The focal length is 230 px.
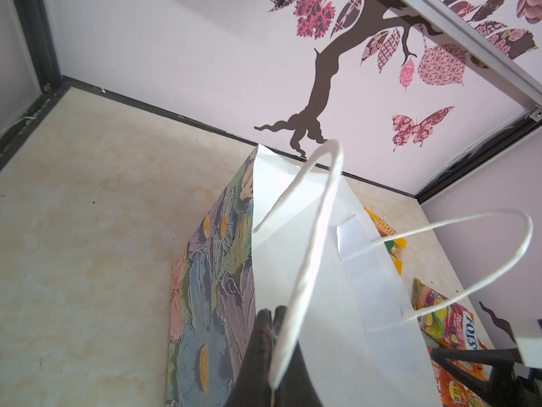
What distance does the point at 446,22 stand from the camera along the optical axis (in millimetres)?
447

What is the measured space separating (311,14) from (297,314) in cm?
54.5

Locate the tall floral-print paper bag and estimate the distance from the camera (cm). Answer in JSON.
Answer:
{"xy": [215, 281], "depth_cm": 16.6}

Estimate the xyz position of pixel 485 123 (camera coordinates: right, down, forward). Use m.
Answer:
(0.675, -0.235, 0.704)

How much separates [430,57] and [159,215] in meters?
0.695

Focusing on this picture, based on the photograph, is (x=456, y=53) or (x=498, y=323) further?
(x=498, y=323)

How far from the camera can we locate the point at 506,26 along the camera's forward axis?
48.4cm

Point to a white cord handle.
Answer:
(319,239)

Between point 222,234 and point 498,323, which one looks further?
point 498,323

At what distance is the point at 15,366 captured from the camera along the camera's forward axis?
0.840 feet

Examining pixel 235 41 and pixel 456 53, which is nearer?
pixel 235 41

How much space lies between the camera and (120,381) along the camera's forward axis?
285 millimetres

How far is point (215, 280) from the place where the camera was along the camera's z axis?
16.7cm

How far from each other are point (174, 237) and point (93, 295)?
5.13 inches

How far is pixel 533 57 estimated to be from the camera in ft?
1.778

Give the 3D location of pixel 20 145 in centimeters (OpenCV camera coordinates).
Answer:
(-41.6, -9.0, 37.1)

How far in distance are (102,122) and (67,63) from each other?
0.497ft

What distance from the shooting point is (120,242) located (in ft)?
1.186

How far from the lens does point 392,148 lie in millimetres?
750
